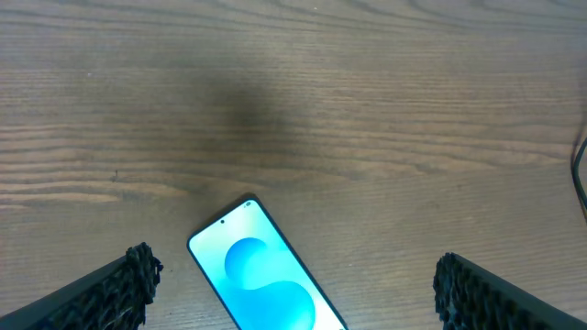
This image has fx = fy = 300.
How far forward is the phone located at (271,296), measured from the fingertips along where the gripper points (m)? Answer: 0.112
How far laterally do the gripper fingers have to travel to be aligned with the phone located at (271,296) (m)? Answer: left: 0.020
